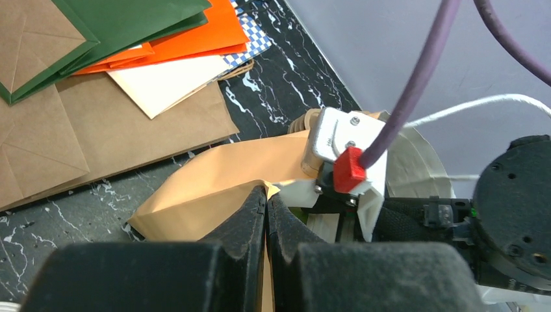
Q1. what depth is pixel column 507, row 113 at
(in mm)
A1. 543

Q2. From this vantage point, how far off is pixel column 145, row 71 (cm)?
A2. 35.7

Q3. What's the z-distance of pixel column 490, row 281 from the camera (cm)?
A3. 16.9

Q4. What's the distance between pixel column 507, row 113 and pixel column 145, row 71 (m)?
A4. 0.652

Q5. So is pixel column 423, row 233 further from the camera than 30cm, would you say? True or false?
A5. False

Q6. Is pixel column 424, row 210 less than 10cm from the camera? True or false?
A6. False

